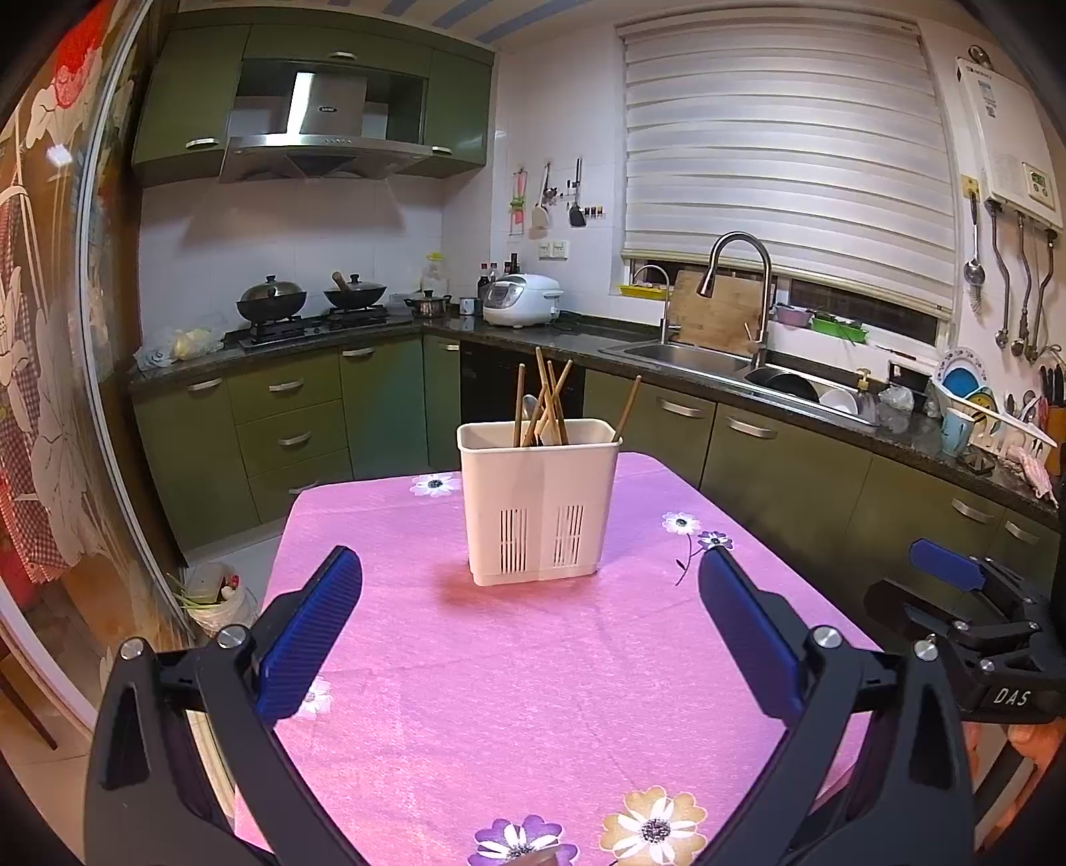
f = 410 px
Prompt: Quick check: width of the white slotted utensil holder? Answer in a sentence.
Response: The breadth of the white slotted utensil holder is about 13.5 centimeters.

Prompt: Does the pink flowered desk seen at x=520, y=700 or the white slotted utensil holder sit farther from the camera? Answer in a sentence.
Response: Depth comparison of the pink flowered desk and the white slotted utensil holder: the farther is the white slotted utensil holder.

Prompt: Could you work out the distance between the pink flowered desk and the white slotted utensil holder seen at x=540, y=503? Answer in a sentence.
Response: The 3D distance between the pink flowered desk and the white slotted utensil holder comes to 17.5 centimeters.

